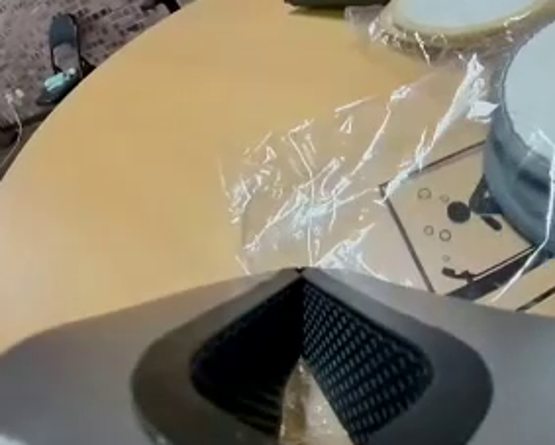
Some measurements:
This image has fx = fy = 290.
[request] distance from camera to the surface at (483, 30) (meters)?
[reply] 0.136 meters.
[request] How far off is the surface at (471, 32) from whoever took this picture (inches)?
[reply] 5.4 inches.
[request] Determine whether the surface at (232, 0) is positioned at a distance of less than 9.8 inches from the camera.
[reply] No.
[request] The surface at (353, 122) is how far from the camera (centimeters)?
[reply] 16.4 centimeters.
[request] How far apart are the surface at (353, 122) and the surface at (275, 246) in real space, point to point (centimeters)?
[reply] 8.6 centimeters.
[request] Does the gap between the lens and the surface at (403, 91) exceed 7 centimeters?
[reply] Yes.
